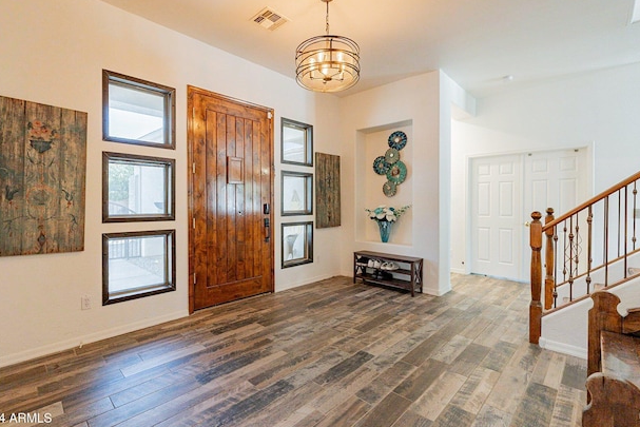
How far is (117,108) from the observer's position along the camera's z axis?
3.00m

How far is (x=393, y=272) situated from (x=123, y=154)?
387 centimetres

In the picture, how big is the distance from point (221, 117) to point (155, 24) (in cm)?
110

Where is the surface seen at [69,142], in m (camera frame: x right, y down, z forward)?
(-2.15, -0.61, 2.59)

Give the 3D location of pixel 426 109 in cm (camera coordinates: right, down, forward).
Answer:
(150, -147, 437)

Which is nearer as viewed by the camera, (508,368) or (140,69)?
(508,368)

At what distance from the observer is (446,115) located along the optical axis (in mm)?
4409

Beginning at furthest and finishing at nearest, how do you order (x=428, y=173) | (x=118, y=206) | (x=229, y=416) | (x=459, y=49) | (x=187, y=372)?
(x=428, y=173) > (x=459, y=49) > (x=118, y=206) > (x=187, y=372) > (x=229, y=416)

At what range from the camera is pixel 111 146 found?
9.28 ft

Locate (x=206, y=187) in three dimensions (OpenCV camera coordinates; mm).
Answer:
(-1329, -307, 3557)

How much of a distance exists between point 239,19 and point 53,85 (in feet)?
5.80

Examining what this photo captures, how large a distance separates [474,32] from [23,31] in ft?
13.7

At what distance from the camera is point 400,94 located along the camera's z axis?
4646mm

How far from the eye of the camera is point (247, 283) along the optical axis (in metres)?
4.02

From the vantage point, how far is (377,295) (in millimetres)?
4242

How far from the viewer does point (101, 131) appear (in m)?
2.77

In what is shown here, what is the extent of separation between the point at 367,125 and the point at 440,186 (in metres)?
1.57

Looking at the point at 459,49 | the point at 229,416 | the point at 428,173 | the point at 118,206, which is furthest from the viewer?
the point at 428,173

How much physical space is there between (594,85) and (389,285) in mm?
3981

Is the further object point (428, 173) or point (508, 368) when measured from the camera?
point (428, 173)

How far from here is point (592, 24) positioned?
3215mm

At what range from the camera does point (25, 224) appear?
238 centimetres

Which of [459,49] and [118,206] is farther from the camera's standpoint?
[459,49]
